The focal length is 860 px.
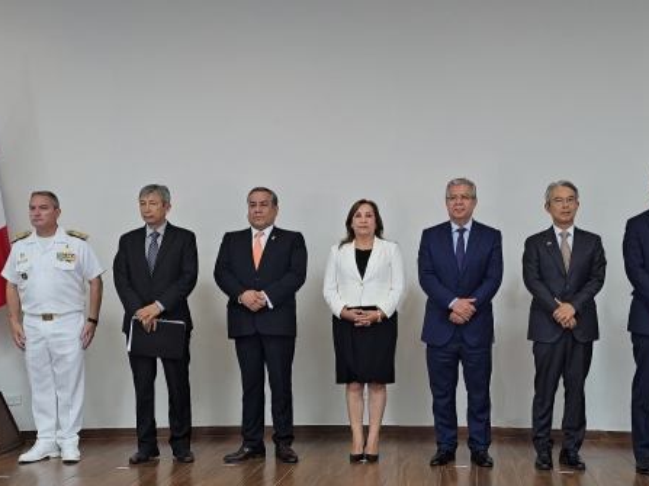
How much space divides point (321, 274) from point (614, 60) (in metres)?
2.56

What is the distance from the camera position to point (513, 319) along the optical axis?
600 centimetres

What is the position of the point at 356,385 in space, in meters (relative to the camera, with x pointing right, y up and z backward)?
(0.20, -0.87, -5.22)

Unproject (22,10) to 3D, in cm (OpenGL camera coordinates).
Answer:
(-220, 169, -635)

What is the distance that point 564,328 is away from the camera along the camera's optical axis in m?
4.90

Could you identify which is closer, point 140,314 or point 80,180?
point 140,314

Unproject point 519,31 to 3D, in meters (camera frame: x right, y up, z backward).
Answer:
(1.38, 1.51, -6.02)

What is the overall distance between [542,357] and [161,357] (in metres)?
2.27

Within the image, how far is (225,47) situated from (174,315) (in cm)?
214

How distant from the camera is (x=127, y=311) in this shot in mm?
5269

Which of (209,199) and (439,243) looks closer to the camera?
(439,243)

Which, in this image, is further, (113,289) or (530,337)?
(113,289)

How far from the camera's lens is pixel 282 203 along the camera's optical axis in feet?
20.4

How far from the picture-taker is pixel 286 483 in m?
4.59

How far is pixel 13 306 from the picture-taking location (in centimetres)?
564

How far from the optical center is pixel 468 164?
6053 millimetres

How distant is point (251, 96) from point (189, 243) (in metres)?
1.44

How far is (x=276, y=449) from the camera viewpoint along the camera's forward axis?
530 cm

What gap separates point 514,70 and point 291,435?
2.96 metres

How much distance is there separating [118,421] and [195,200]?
1.68 m

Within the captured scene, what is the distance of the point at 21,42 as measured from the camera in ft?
20.8
